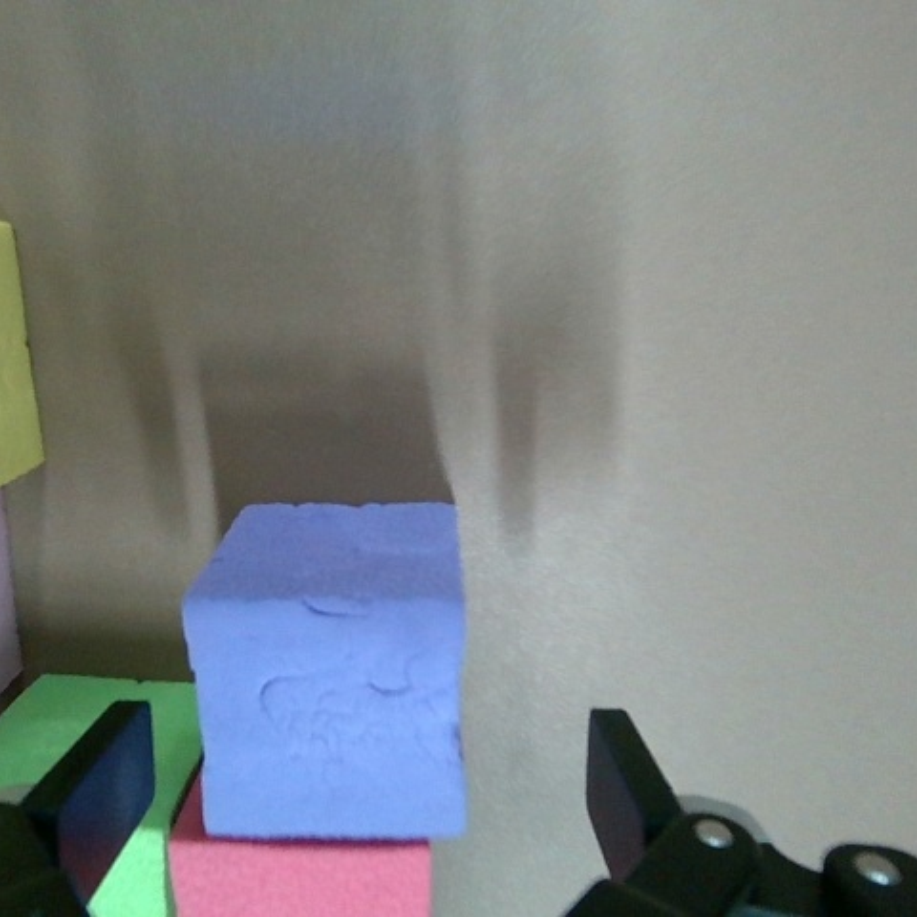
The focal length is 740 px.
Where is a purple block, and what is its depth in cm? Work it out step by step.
Position in the image: (327, 669)
Opposite edges: (193, 671), (461, 671)
Apparent size = 461 - 193 = 268 px
Physical size ≈ 5.1 cm
Depth = focal length · physical size / apparent size = 740 · 5.1 / 268 = 14.1 cm
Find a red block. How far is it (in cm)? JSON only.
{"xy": [298, 875], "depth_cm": 15.9}
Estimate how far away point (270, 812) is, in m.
0.15
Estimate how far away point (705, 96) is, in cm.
17.1
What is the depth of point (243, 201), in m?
0.18
